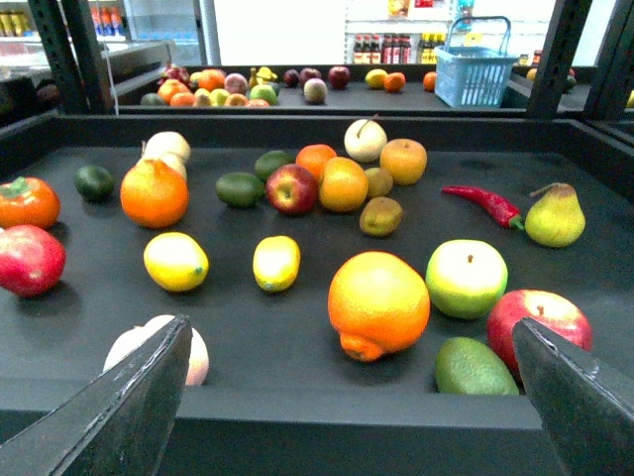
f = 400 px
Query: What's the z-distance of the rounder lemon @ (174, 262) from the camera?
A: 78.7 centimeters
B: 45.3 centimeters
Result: B
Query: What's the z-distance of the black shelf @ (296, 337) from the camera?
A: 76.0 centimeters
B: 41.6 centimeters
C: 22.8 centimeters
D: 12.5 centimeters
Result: B
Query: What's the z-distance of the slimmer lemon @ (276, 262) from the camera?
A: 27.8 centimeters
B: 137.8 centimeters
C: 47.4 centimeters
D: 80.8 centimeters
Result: C
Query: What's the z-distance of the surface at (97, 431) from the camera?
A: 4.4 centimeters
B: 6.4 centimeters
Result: B
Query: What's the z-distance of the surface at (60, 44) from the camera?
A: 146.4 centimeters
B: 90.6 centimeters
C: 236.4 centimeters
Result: B
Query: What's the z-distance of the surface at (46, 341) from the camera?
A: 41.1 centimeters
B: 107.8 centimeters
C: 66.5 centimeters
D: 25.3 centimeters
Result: A
